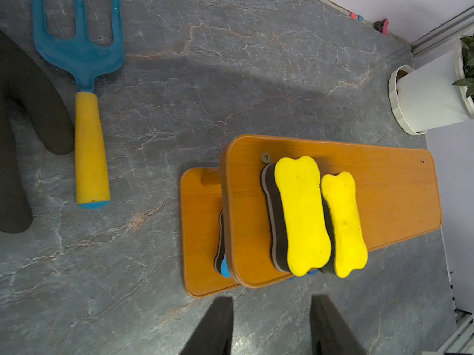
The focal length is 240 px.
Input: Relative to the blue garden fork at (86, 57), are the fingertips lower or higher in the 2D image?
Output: lower
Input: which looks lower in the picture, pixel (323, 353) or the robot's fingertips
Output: pixel (323, 353)
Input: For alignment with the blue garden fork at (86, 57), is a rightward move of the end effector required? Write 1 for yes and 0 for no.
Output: 0
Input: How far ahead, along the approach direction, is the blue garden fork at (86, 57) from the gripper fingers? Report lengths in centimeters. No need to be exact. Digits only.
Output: 19
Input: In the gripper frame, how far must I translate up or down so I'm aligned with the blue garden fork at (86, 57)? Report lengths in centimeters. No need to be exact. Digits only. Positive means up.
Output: 8
